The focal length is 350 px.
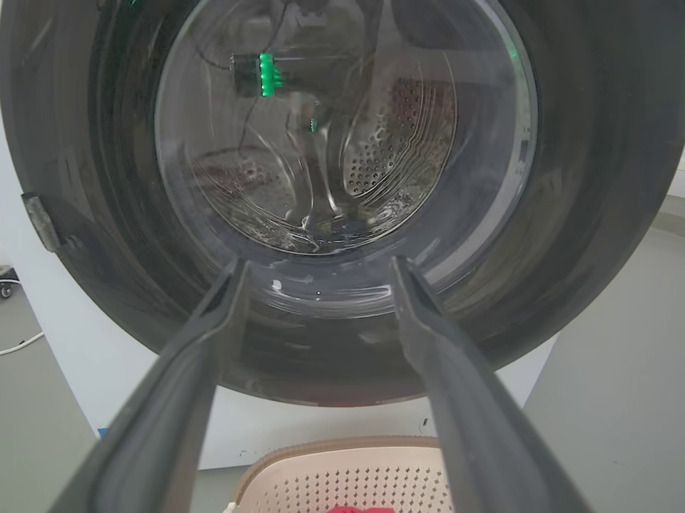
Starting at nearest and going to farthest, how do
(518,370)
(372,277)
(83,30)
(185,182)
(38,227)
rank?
1. (83,30)
2. (38,227)
3. (185,182)
4. (372,277)
5. (518,370)

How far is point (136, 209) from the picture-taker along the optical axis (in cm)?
28.5

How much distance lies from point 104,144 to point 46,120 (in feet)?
0.125

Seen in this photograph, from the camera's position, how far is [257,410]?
44.8 centimetres

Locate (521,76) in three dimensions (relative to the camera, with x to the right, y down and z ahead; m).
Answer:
(0.145, -0.146, 0.283)

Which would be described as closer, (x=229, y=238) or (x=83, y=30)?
(x=83, y=30)

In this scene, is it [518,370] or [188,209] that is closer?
[188,209]

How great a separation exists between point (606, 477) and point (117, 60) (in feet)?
2.662

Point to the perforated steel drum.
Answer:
(402, 128)

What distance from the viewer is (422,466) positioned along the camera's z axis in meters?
0.447

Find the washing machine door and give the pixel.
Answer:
(608, 178)

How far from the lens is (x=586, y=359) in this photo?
0.768 metres

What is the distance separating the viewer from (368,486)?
462 millimetres

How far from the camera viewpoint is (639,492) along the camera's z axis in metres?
0.534

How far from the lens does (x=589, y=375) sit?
2.387 ft

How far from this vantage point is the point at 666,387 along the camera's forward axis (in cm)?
70.4

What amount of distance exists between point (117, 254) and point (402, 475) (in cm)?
42.2

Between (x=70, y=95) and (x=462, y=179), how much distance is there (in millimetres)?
338

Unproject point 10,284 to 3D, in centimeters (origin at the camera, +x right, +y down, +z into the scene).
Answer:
(-88.7, 7.7, 87.8)
